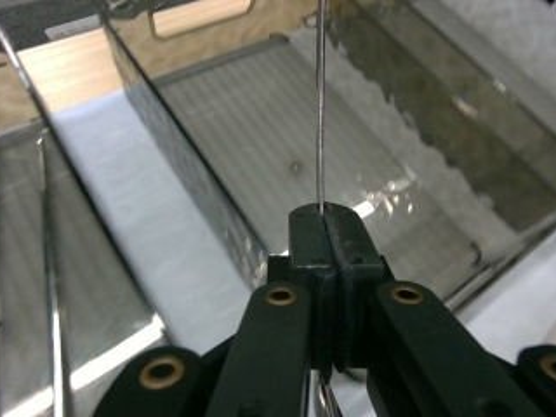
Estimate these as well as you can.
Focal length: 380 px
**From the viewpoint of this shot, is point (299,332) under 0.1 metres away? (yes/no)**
yes

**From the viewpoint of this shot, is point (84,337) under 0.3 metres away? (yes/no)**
yes

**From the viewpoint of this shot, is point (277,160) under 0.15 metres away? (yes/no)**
no

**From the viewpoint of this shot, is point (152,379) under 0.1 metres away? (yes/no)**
yes

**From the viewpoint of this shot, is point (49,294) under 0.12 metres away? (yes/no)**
no

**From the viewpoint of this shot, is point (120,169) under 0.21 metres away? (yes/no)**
no

